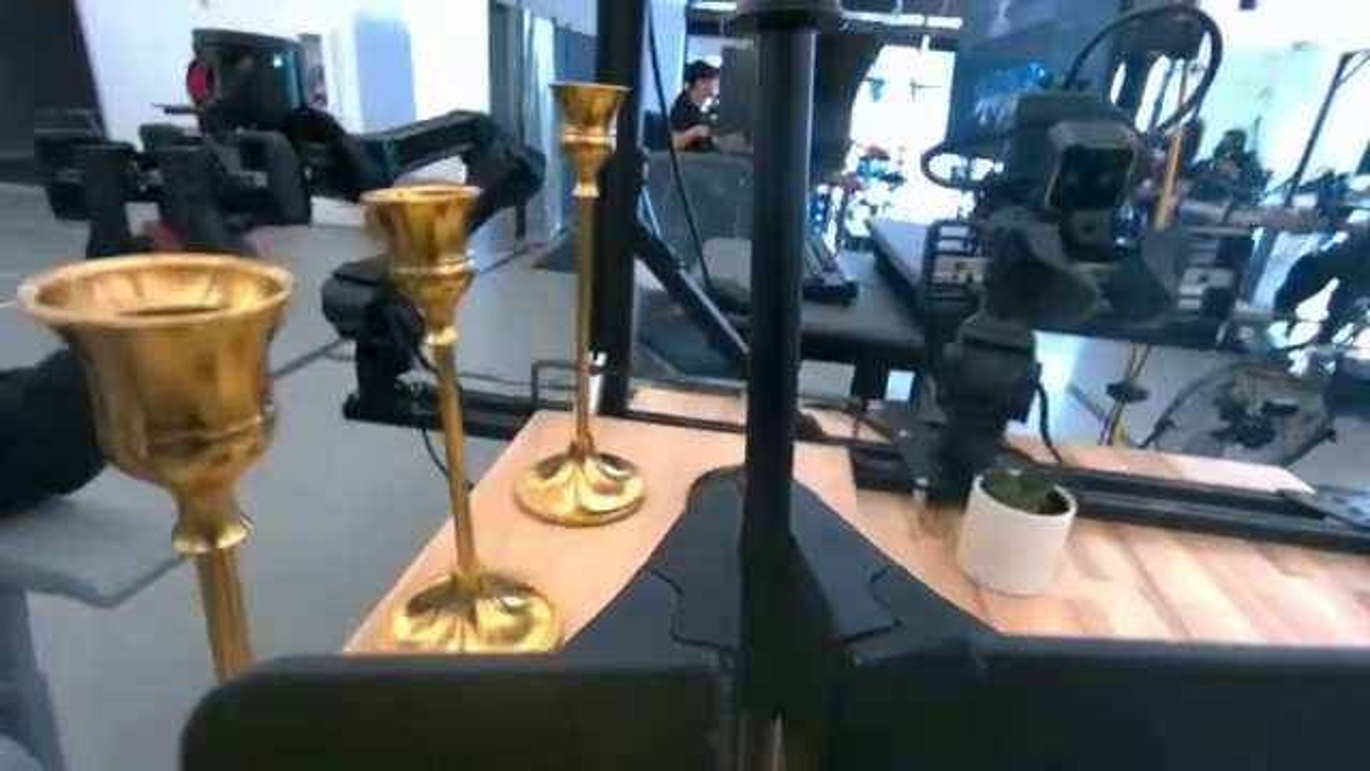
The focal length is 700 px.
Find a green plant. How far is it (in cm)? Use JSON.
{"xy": [1020, 482], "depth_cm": 55.8}
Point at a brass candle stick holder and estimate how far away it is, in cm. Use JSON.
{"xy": [583, 489], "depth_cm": 34.3}
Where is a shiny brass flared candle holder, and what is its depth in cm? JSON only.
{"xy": [478, 611], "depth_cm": 25.3}
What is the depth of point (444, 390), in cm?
21.8
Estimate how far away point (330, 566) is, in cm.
184.7
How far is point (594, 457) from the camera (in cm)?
35.5
